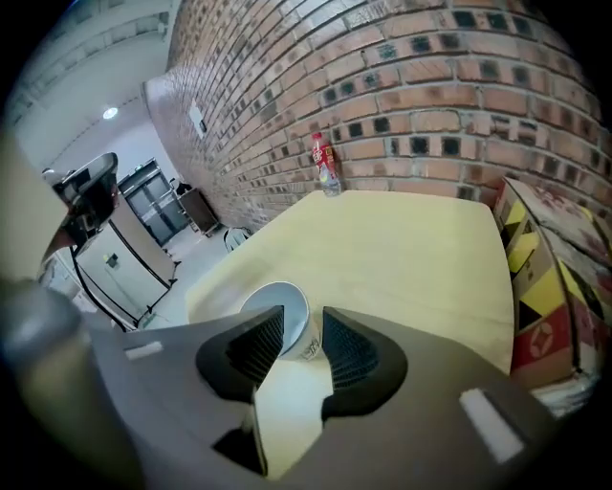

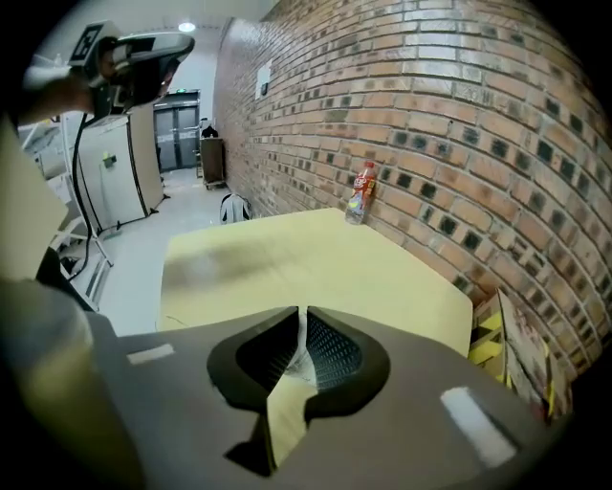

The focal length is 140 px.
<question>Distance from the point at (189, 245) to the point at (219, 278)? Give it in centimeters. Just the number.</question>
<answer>13.7</answer>
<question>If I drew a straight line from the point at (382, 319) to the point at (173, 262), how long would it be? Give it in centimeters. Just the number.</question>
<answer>40.6</answer>
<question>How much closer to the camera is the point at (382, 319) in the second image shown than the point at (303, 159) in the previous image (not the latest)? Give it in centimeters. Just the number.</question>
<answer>31.3</answer>
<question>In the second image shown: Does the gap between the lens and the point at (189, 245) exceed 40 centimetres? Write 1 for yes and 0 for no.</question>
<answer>0</answer>
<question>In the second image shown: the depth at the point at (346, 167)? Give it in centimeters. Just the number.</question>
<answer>50.8</answer>
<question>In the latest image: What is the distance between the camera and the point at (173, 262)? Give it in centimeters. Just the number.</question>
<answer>22.9</answer>
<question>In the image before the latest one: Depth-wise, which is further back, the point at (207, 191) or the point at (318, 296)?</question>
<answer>point at (207, 191)</answer>
